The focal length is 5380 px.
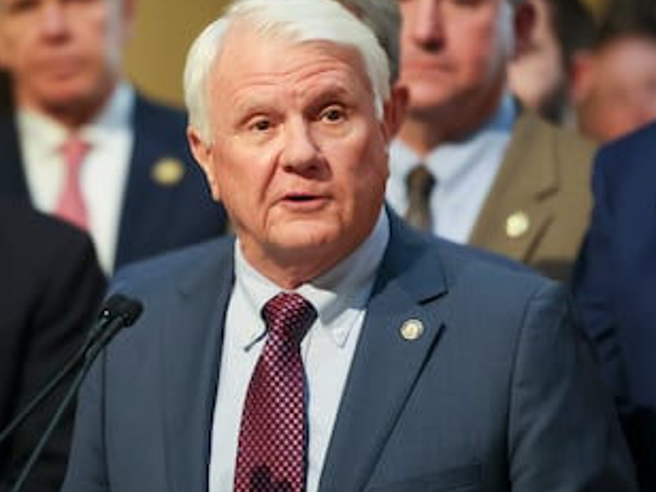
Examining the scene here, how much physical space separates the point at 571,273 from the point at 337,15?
208 centimetres

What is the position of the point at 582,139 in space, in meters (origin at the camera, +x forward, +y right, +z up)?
(10.71, 0.51, 0.21)

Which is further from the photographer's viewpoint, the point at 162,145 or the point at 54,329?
the point at 162,145

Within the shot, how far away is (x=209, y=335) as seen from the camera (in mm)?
8162

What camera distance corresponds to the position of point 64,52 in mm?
12695

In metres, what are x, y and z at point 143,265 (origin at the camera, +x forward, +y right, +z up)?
(8.88, -0.30, -0.03)

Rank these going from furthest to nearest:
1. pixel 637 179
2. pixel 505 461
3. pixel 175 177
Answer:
1. pixel 175 177
2. pixel 637 179
3. pixel 505 461

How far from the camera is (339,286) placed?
26.6 ft

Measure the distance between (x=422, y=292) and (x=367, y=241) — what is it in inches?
6.3

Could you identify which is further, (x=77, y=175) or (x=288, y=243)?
(x=77, y=175)

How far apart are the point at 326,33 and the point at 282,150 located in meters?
0.19

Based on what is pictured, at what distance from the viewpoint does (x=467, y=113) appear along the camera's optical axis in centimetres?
1078

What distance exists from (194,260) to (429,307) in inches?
27.9

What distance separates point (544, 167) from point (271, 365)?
2594 mm

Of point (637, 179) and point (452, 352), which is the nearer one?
point (452, 352)

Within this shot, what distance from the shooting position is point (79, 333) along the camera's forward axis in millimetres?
9876

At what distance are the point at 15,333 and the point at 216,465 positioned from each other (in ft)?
6.28

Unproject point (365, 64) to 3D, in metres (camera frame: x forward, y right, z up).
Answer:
(8.00, 0.06, 0.27)

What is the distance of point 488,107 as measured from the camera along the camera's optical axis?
1086 centimetres

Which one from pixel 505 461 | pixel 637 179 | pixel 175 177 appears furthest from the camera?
pixel 175 177

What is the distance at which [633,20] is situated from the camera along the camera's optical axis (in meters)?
15.2

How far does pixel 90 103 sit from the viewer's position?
1262 centimetres

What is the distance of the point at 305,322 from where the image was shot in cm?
804
